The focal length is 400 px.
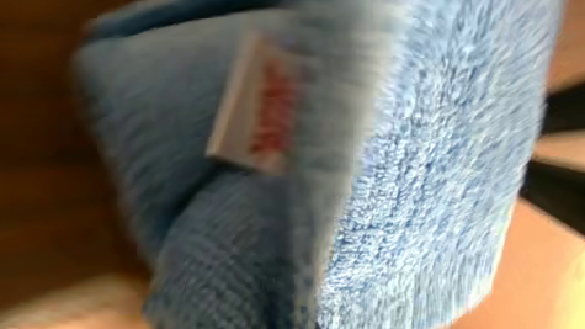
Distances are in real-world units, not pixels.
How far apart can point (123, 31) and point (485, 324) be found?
12.13 inches

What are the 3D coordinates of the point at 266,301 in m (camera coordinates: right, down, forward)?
(-0.005, 0.024, 0.069)

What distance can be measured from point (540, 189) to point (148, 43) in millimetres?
158

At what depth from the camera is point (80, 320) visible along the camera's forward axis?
0.089 metres

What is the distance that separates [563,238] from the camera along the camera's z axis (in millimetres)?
382

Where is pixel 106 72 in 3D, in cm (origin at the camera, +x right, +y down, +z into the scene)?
(-3.7, -1.8, 7.5)

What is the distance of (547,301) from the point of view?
15.84 inches

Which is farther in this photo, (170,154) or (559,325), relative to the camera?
(559,325)

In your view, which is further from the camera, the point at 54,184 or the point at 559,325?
the point at 559,325

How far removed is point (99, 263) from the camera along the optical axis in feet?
0.288

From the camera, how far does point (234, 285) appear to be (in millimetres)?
69

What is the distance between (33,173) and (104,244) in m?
0.022

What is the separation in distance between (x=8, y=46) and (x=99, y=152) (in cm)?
2.5

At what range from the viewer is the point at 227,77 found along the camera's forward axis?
81 mm

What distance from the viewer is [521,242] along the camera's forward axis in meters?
0.301

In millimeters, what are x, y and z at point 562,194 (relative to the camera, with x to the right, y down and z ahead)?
(103, 11, 162)

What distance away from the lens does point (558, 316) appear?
0.455m

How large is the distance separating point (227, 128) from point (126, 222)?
3.3 centimetres

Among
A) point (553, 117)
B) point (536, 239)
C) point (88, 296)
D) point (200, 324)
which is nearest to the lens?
point (200, 324)

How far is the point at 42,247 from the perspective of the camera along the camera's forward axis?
7.9cm

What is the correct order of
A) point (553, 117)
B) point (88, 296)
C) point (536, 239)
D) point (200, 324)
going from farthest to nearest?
point (536, 239) > point (553, 117) > point (88, 296) > point (200, 324)

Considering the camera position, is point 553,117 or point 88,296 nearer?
point 88,296

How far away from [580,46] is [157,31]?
0.300m
